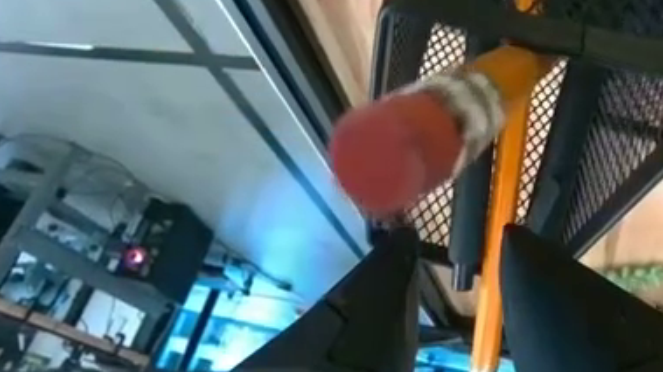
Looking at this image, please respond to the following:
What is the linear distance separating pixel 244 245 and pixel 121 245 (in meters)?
0.726

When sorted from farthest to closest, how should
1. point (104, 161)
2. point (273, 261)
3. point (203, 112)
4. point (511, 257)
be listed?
1. point (273, 261)
2. point (104, 161)
3. point (203, 112)
4. point (511, 257)

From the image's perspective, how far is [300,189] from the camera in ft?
8.629

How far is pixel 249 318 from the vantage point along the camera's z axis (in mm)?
3949

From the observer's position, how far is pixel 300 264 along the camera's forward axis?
3.715m

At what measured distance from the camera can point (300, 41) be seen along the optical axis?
251 mm

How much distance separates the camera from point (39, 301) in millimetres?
2954

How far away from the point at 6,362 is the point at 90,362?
0.348 metres

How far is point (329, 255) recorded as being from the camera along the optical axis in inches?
132.99

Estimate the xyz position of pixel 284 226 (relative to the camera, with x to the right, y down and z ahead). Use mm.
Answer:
(-241, 213, 3156)

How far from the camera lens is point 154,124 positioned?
2493mm

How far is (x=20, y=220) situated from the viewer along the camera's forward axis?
277.4 centimetres

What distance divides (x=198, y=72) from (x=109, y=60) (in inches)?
14.42

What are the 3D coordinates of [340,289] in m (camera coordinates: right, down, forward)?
(0.001, 0.014, 0.078)

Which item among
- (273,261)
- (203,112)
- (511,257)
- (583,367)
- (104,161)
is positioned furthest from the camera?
(273,261)

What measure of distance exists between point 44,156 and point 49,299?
2.465 feet

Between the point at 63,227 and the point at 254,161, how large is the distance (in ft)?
3.872

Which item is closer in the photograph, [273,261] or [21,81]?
[21,81]

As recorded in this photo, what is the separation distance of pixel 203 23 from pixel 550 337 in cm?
178.0

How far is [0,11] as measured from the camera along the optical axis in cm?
206.0

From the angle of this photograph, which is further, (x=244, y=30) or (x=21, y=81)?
(x=21, y=81)

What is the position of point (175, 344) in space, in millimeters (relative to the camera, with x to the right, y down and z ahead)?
(-954, 992, 3790)

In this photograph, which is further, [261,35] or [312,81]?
[312,81]
